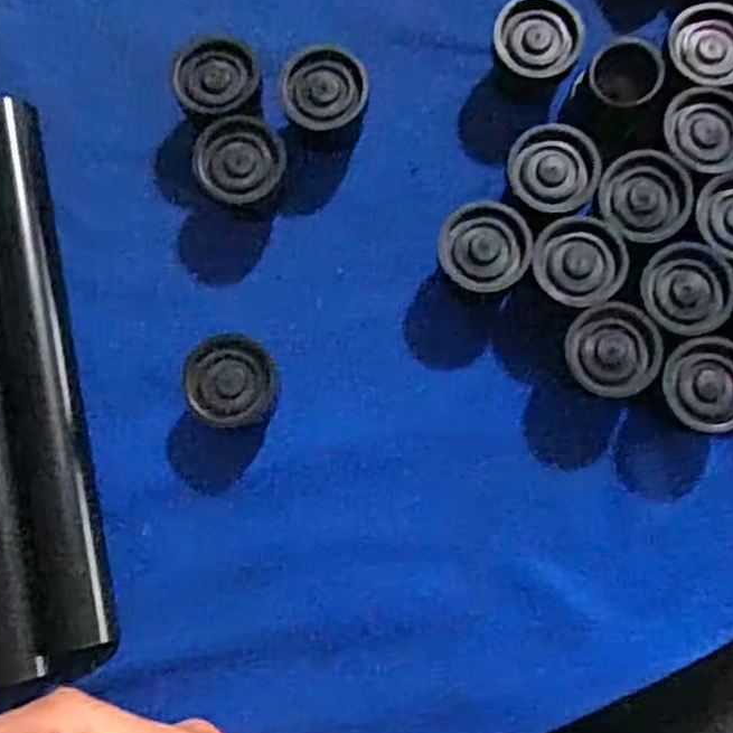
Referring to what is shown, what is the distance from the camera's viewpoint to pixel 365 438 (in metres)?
0.346

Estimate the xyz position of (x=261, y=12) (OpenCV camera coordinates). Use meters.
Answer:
(-0.046, -0.154, 0.370)

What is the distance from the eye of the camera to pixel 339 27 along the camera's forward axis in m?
0.368

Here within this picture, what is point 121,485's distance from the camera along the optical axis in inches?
13.24

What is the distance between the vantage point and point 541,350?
0.346m

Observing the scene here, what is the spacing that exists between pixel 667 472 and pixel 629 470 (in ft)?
0.049

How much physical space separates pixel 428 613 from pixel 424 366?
0.100 m

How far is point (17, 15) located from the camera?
38.2 centimetres

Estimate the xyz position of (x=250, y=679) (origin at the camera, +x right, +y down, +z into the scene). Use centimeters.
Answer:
(-4.5, 12.1, 32.4)

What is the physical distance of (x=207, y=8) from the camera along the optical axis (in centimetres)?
37.3

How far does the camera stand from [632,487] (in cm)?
33.6

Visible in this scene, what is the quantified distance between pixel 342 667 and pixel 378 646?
0.016 meters

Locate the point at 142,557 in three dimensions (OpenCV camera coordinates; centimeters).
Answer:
(-8.8, 7.5, 33.1)

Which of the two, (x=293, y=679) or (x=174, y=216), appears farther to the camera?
(x=174, y=216)

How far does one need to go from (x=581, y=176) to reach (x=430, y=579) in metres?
0.169

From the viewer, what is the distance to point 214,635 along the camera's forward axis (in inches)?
12.89

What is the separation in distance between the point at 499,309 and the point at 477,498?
78mm

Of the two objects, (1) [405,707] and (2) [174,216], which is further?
(2) [174,216]

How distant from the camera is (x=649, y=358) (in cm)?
31.2

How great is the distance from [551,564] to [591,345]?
0.294 ft
